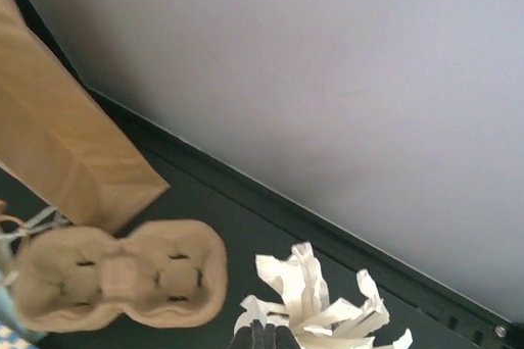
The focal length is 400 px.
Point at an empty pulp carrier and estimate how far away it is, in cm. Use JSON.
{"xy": [118, 279], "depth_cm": 39.9}
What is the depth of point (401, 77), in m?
0.265
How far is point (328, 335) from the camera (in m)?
0.224
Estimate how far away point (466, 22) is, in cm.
20.9
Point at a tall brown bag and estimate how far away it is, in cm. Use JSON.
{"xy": [33, 104], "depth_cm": 32.7}
